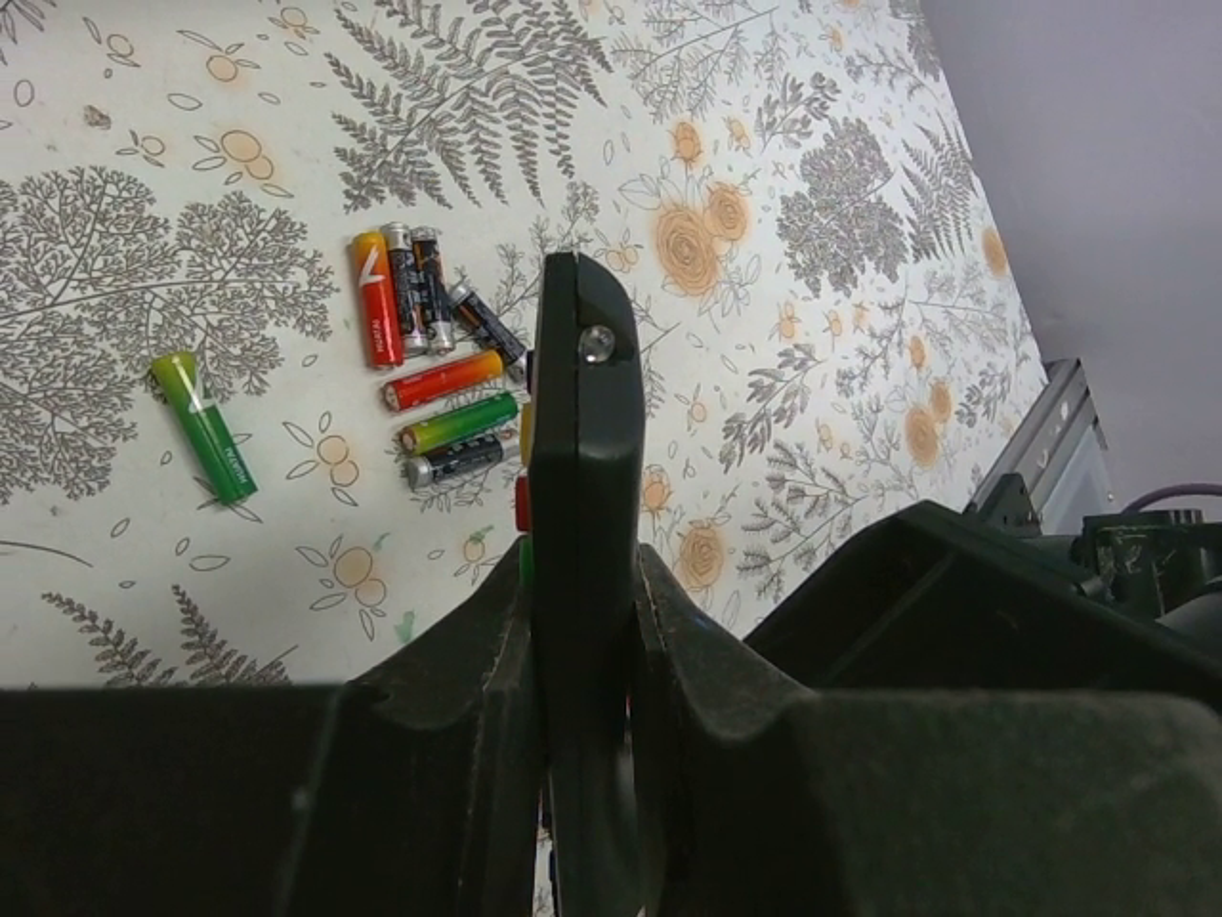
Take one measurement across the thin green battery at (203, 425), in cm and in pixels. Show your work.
Actual size ≈ 4.2 cm
Edges: (168, 355), (240, 499)
Apparent size = √((240 - 168)² + (499 - 355)²) = 161 px
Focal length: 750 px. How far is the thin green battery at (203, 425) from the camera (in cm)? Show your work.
Depth = focal length · actual size / apparent size = 750 · 4.2 / 161 = 19.6 cm
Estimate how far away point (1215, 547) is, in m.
0.342
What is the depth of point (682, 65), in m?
0.365
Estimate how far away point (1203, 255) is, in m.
0.563
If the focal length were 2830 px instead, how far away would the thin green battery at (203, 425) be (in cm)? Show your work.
Depth = focal length · actual size / apparent size = 2830 · 4.2 / 161 = 73.8 cm
